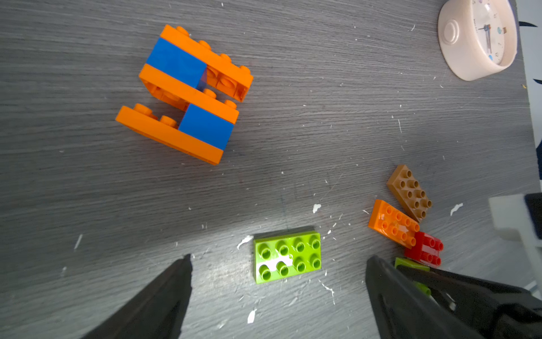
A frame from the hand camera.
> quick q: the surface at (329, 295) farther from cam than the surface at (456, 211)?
nope
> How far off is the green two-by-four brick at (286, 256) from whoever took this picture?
6.5in
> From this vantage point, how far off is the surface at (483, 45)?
10.4in
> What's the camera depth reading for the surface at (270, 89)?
7.1in
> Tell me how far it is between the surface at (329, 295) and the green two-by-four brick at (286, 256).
2.7in
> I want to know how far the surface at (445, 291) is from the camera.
6.0in
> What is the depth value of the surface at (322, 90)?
8.0in
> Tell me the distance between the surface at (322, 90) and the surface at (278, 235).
5.8in
